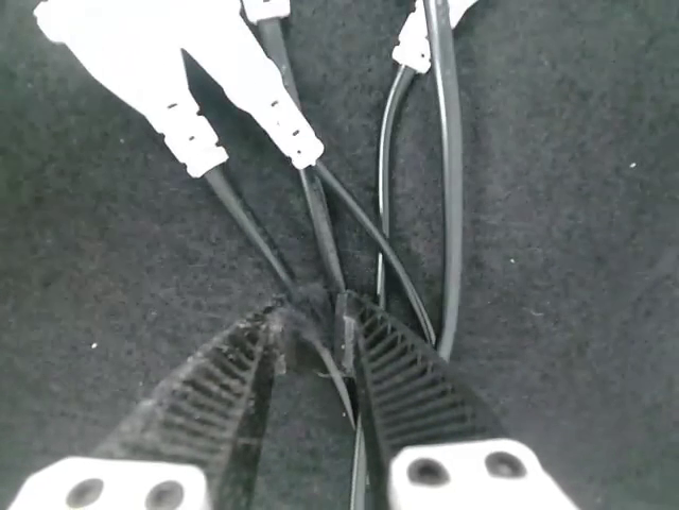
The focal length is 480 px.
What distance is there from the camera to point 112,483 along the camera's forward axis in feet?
0.231

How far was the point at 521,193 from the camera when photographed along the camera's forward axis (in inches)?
4.86

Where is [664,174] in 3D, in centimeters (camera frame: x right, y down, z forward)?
(8.5, -1.9, 12.4)

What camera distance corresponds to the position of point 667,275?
0.132m

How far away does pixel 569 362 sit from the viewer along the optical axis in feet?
0.449

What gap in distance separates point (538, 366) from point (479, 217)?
4.7 centimetres

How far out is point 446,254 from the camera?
11.9cm

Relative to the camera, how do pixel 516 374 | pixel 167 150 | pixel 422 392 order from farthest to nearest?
pixel 516 374 → pixel 167 150 → pixel 422 392

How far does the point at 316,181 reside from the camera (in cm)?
11.7

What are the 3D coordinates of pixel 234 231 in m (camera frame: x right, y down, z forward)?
(-0.025, -0.004, 0.121)

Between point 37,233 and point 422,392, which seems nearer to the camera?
point 422,392

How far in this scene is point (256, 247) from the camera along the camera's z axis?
0.119 meters

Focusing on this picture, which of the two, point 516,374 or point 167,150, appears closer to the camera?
point 167,150

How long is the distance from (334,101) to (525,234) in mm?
60

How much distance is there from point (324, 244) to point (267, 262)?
15mm

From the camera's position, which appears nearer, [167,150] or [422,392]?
[422,392]

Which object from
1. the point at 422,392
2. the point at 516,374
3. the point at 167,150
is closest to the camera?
the point at 422,392

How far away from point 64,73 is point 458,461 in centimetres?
11.4

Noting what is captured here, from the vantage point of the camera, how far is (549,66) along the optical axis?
11.6cm

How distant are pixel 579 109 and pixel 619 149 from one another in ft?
0.049

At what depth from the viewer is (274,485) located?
5.55 inches

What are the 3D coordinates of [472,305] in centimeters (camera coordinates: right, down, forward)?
(3.8, 1.6, 13.0)

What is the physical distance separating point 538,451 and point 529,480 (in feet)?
0.273
